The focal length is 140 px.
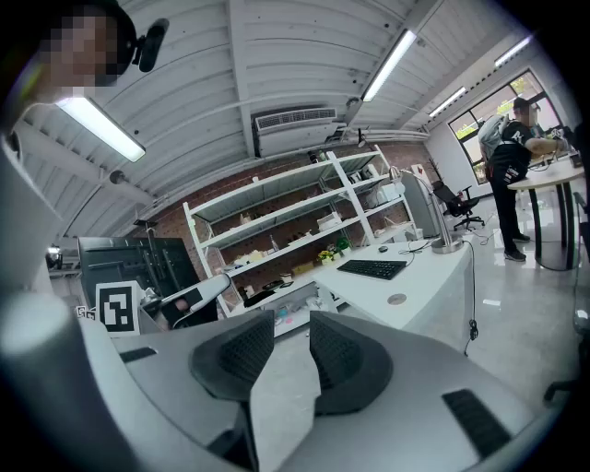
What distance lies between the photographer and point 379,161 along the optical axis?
270.9 cm

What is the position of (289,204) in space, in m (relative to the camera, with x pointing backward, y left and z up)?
(-2.250, 0.070, 0.621)

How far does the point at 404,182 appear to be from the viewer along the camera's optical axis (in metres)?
2.395

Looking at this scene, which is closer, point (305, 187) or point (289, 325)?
point (289, 325)

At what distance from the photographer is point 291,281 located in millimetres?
1691

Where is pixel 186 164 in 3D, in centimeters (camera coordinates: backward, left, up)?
(-180.8, 176.2, 128.3)

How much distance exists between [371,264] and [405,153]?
448.2cm

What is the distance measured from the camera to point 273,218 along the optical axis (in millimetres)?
1668

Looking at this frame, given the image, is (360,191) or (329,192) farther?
(360,191)

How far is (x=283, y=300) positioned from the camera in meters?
2.104

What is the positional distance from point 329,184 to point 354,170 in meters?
0.665

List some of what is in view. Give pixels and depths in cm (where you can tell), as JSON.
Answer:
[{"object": "mouse", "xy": [383, 250], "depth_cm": 83.0}, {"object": "white table", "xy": [433, 277]}, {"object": "keyboard", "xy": [373, 268], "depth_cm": 62.6}]

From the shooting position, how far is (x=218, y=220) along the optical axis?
6.711 feet

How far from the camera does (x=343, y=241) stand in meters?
1.782

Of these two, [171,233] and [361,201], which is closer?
[171,233]

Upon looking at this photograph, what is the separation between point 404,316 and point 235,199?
1.877m

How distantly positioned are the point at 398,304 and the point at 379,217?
8.907ft

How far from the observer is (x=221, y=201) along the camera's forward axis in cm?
152.6
